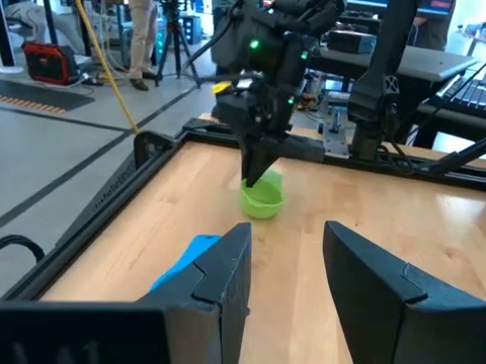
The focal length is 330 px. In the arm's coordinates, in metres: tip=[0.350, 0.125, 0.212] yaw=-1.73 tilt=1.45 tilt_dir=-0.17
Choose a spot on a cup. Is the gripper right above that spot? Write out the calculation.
Cup: at (262, 197)
Spot straight below the gripper: below the image
Error right in the image: about 0.010 m
Error up in the image: about 0.343 m
Image right, in the arm's axes = (cos(yaw), sin(yaw)) = (cos(-1.73), sin(-1.73)) = (-0.159, -0.987)
Image up, in the arm's axes = (-sin(yaw), cos(yaw)) = (0.987, -0.159)
Move = error right * image right + error up * image up = 0.010 * (-0.159, -0.987) + 0.343 * (0.987, -0.159) = (0.337, -0.064) m
New position = tip + move = (0.350, 0.125) + (0.337, -0.064) = (0.687, 0.061) m
Length of the move = sqrt(0.337^2 + (-0.064)^2) = 0.343 m
Lined up (within 0.02 m)? 0.343 >= 0.02, so no
